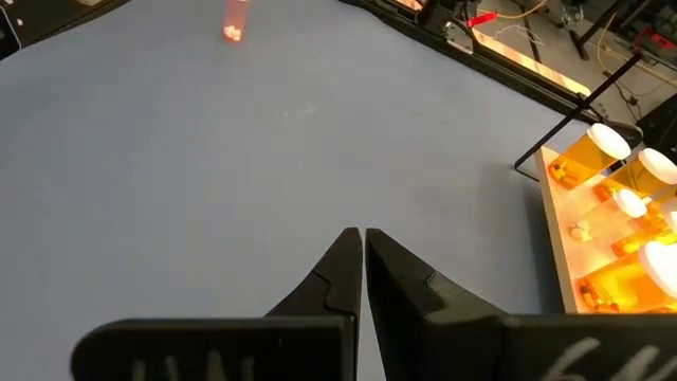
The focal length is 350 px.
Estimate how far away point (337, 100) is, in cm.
41.4
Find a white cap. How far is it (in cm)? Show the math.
Pixel: (605, 137)
Endpoints: (593, 125), (625, 157)
Size in pixels = √((625 − 593)² + (157 − 125)²) = 45 px
True size ≈ 4.4 cm
Distance = focal length × true size / size in pixels = 350 × 4.4 / 45 = 34.2 cm
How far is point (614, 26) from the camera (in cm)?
373.8
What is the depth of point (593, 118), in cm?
61.9
